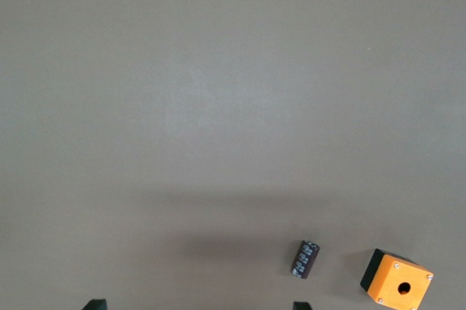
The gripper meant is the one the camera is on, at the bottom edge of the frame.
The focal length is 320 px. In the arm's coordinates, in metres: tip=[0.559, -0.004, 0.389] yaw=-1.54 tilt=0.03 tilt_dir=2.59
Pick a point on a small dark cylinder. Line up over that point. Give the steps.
Small dark cylinder: at (305, 259)
Going straight down, the gripper lands at: (218, 198)
Gap right in the picture ≈ 0.148 m
Gap up in the picture ≈ -0.104 m
Picture right, in the arm's axes = (cos(yaw), sin(yaw)) = (cos(-1.54), sin(-1.54)) = (0.031, -1.000)
Picture up, in the arm's axes = (-sin(yaw), cos(yaw)) = (1.000, 0.031)
Move = gap right · picture right + gap up · picture up = 0.148 · (0.031, -1.000) + (-0.104) · (1.000, 0.031) = (-0.099, -0.151) m
New position = tip + move = (0.559, -0.004) + (-0.099, -0.151) = (0.460, -0.155) m
Distance to move = √((-0.099)² + (-0.151)²) = 0.181 m
Lined up already (within 0.02 m)? 0.181 ≥ 0.02, so no
